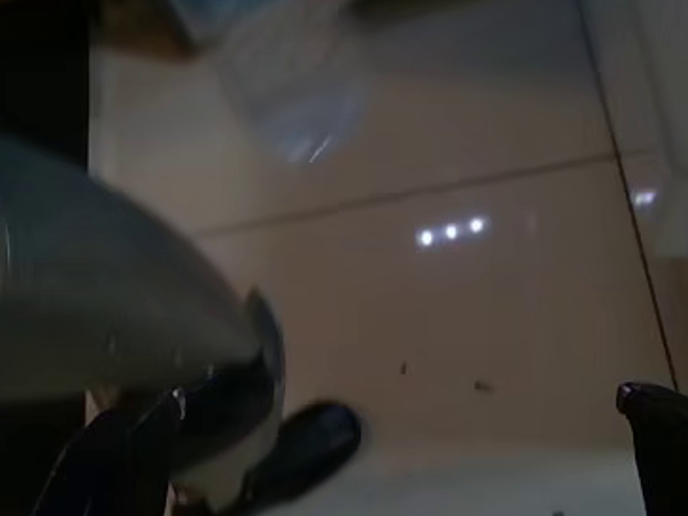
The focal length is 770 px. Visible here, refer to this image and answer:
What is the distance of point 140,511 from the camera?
9.0cm

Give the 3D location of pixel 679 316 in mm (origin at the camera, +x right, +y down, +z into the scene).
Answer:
(298, 52, 680)

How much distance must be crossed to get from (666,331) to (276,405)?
39.5 cm

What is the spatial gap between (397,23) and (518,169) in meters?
0.20

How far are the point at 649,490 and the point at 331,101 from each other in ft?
2.45

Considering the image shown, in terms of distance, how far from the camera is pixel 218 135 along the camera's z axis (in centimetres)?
82.0

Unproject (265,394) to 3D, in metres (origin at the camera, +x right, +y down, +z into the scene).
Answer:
(-0.044, 0.076, 0.426)

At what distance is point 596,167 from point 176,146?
43.5 cm

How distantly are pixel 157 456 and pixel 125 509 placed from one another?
0.01 m

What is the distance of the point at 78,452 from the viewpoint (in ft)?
0.29

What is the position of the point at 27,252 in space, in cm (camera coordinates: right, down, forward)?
(-9.4, -0.2, 22.7)

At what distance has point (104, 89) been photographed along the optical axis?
2.799 feet

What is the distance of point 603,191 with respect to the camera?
2.426ft

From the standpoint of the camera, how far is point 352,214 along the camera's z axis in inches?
30.71

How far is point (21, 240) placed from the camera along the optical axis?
0.23 metres

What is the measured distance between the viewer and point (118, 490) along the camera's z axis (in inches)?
3.22

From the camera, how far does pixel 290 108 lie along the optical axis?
0.82 meters
